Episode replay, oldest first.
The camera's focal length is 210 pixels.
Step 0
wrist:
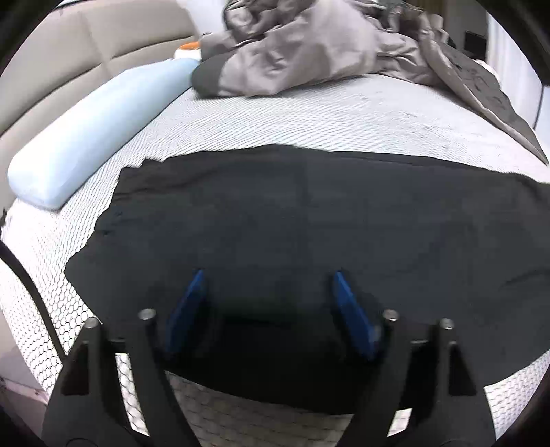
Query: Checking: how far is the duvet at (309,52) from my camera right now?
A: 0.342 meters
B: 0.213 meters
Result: A
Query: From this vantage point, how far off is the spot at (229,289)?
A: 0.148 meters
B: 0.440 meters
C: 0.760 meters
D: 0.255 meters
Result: A
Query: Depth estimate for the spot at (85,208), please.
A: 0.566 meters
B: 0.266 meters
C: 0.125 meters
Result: B
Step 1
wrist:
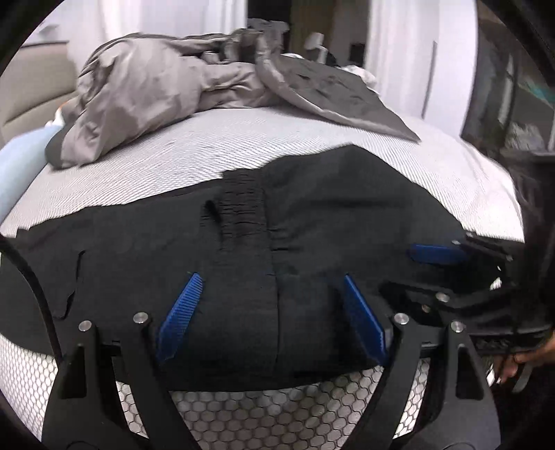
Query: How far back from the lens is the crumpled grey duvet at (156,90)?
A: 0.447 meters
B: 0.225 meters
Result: A
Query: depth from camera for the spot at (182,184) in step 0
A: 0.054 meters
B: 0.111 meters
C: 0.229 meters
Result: C
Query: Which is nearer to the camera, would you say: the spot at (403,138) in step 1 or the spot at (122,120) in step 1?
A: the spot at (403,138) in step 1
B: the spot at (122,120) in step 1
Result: B
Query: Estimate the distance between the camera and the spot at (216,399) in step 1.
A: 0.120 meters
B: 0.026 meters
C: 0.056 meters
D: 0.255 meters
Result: A
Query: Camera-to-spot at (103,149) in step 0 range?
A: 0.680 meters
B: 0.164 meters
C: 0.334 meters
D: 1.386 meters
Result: C
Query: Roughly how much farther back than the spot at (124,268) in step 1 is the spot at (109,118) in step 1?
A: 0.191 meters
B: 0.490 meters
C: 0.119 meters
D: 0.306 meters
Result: A
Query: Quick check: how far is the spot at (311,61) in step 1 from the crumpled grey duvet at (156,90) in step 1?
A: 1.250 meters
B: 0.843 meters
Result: B
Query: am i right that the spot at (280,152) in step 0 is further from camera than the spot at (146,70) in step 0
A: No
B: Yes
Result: A
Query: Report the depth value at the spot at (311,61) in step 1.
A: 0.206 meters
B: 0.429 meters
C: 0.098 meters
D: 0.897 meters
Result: D
